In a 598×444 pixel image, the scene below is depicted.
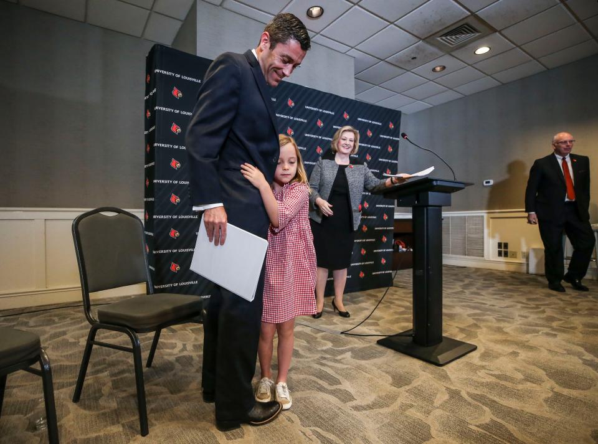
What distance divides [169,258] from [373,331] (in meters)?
1.69

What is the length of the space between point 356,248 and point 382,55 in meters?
2.67

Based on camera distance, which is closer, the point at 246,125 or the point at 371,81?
the point at 246,125

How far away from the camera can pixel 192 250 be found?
9.30 feet

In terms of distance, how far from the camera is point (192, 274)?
281cm

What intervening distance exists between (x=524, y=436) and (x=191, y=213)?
2.51 meters

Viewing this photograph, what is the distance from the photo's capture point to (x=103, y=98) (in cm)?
358

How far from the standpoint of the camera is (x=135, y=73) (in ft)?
12.3

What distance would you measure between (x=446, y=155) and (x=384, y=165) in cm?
270

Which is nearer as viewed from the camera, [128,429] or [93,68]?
[128,429]

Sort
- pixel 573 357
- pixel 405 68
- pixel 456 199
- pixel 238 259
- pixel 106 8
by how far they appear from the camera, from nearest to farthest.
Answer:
pixel 238 259 < pixel 573 357 < pixel 106 8 < pixel 405 68 < pixel 456 199

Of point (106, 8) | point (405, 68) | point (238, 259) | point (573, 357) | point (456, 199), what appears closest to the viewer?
point (238, 259)

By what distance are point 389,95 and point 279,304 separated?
547 cm

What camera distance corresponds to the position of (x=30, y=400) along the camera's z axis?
143 cm

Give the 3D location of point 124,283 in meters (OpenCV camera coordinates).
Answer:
(-0.81, 0.29, 1.56)

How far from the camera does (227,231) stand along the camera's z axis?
43.1 inches

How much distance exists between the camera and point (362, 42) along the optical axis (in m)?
4.10

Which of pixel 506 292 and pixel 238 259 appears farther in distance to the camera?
pixel 506 292

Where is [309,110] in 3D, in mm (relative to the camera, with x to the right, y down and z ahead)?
(114, -1167, 3492)

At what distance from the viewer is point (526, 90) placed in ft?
16.5

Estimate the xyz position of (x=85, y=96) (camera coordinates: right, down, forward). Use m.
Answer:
(-2.24, -1.32, 3.49)

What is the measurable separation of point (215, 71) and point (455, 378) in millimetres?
1698

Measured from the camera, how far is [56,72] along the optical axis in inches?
133
